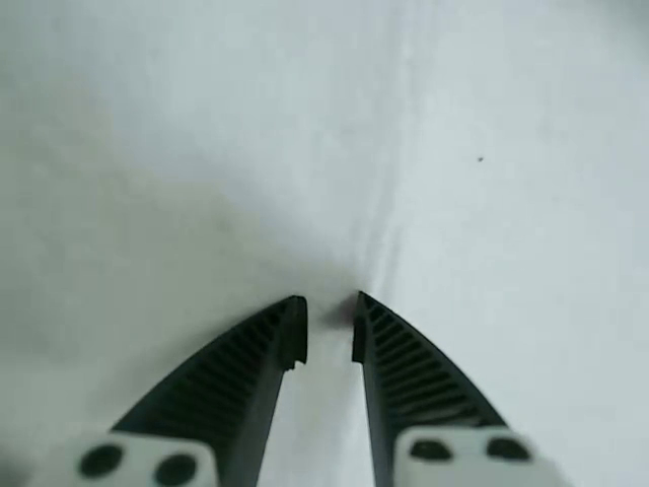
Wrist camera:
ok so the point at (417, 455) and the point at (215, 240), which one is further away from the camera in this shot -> The point at (215, 240).
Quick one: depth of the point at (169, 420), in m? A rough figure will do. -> About 0.09 m.
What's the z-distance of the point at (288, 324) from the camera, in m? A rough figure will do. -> About 0.12 m.
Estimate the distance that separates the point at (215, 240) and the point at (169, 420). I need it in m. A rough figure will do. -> About 0.05 m.
